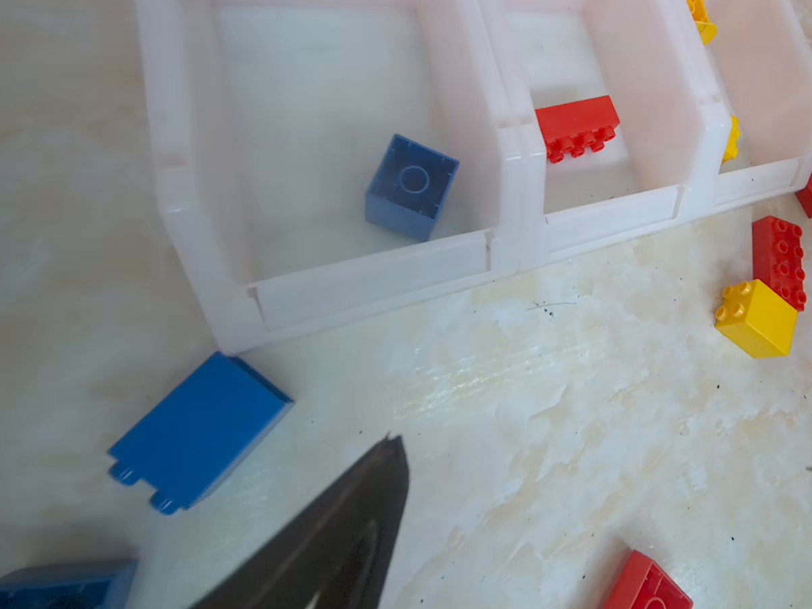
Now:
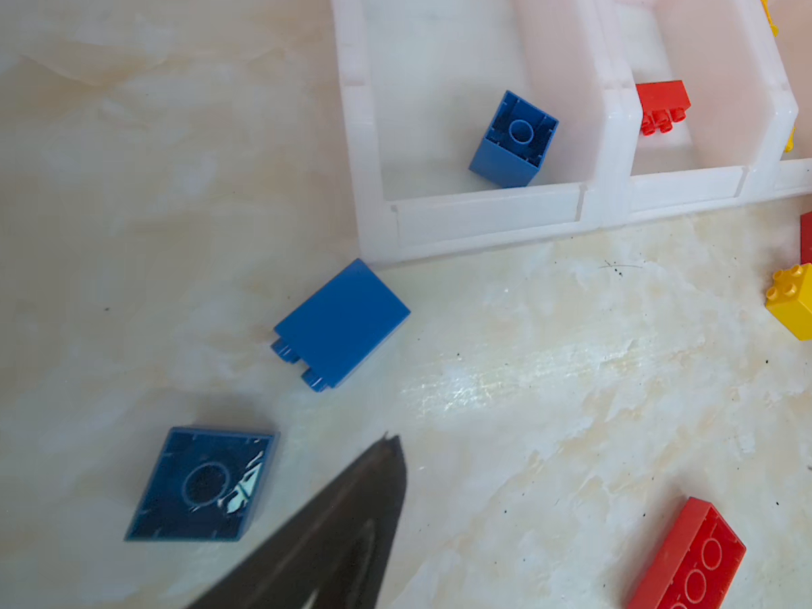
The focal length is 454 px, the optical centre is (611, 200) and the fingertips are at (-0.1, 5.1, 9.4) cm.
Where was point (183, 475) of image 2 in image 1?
out of view
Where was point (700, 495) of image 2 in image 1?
[645, 545]
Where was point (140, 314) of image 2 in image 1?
out of view
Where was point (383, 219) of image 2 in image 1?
[238, 307]
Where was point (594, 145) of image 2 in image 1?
[496, 189]
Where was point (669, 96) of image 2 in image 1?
[595, 115]
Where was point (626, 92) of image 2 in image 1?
[526, 129]
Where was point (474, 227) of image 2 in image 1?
[361, 295]
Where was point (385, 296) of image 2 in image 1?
[253, 389]
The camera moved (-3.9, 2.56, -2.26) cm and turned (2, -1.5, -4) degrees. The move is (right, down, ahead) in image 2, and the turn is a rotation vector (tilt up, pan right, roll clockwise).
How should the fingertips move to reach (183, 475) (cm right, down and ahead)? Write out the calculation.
Same point in image 1: out of view, so can't triangulate
Depth by eye ≈ 16.0 cm
Right of the camera ≈ -15.1 cm
Down from the camera ≈ 9.1 cm
From the fingertips = (right, down, depth) - fingertips = (-15.1, 9.1, 16.0) - (-0.1, 5.1, 9.4) = (-15.0, 4.0, 6.6) cm
If I closed now, would that point be between the fingertips? no
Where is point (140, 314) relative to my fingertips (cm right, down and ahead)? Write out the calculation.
Same point in image 1: out of view, so can't triangulate
Depth by eye ≈ 18.3 cm
Right of the camera ≈ -19.1 cm
Down from the camera ≈ 4.3 cm
From the fingertips = (right, down, depth) - fingertips = (-19.1, 4.3, 18.3) - (-0.1, 5.1, 9.4) = (-19.0, -0.8, 8.9) cm
If I closed now, would that point be between the fingertips? no
